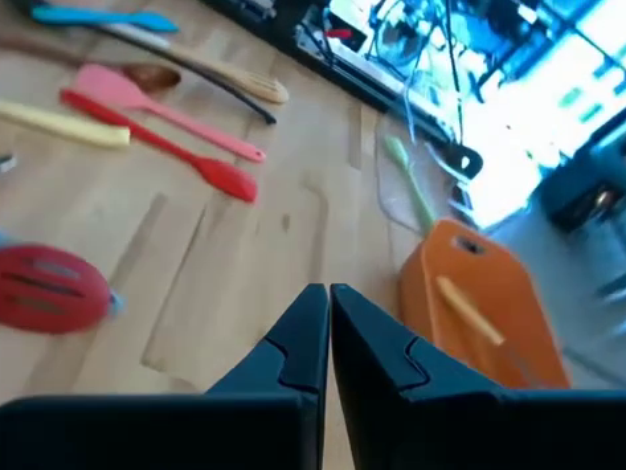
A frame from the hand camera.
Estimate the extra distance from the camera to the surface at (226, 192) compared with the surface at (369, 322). About 0.351 metres
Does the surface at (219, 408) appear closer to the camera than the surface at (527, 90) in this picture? Yes
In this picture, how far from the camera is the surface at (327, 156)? About 0.578 metres
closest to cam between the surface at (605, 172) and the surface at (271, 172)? The surface at (271, 172)
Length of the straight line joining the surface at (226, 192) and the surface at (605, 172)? About 3.603 metres
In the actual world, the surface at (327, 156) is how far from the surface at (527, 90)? About 4.269 metres
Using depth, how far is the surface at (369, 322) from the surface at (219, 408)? About 0.053 metres
